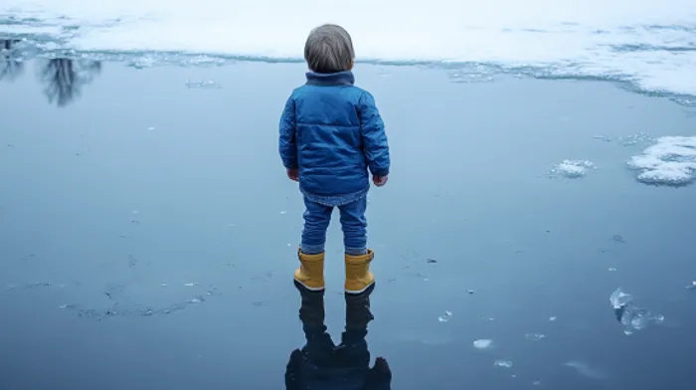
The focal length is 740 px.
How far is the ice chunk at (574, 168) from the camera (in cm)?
489.8
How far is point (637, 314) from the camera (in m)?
3.39
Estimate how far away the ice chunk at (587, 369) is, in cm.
303.3
